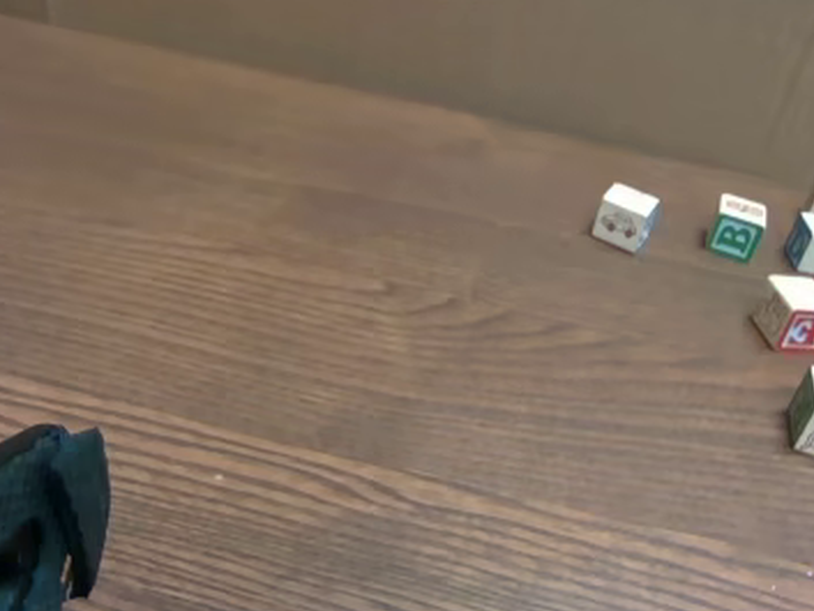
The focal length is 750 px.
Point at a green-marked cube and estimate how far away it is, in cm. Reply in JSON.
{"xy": [736, 234], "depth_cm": 47.9}
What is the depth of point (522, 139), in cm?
60.1
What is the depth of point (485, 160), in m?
0.556
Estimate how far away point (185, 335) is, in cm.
34.7
